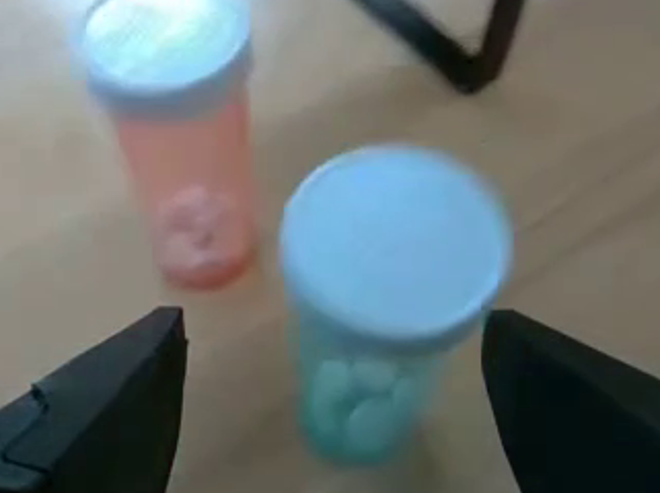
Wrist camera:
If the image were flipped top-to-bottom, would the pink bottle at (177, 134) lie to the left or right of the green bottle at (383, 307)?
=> Left.
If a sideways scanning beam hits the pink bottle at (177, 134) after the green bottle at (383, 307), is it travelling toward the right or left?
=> Left.
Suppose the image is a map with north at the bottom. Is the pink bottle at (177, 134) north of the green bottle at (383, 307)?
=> No.
